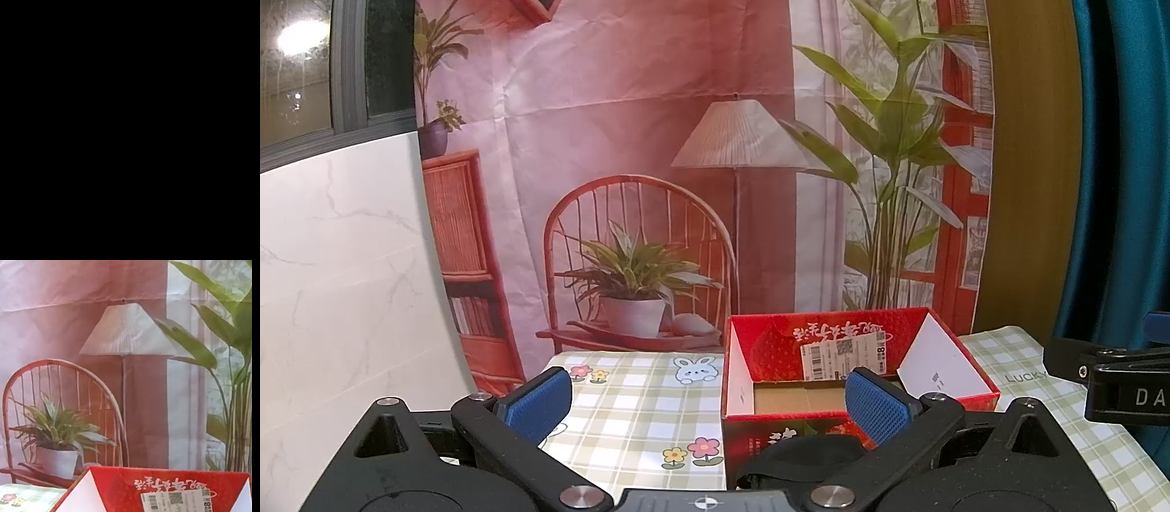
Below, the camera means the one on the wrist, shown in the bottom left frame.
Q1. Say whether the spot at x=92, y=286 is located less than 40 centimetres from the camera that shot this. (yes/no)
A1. No

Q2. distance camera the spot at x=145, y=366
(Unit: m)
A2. ~0.782 metres

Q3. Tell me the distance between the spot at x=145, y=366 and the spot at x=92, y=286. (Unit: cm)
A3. ~25.0 centimetres

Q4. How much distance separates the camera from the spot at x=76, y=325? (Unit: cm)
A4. ~84.0 centimetres

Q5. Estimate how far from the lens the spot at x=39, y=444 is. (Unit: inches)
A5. ~37.8 inches

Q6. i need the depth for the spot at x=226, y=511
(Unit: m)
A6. ~0.551 metres

